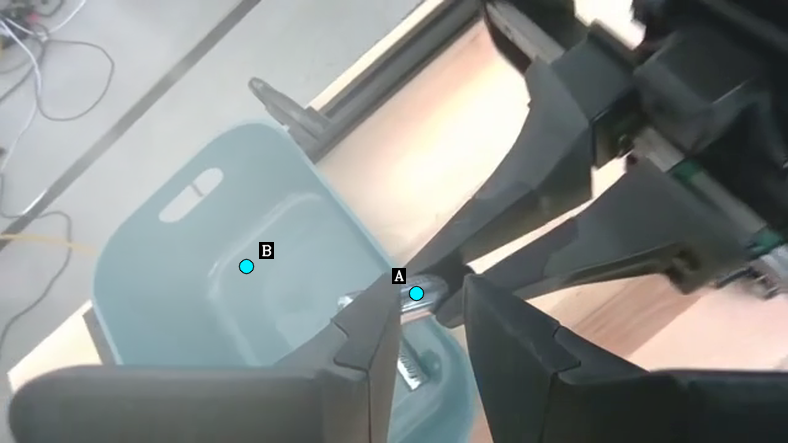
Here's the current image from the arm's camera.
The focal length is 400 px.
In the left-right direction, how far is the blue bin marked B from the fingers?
That's 12.0 centimetres left.

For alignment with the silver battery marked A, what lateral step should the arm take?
0.4 centimetres left, roughly.

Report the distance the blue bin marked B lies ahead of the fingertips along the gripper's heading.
It's 16.4 centimetres.

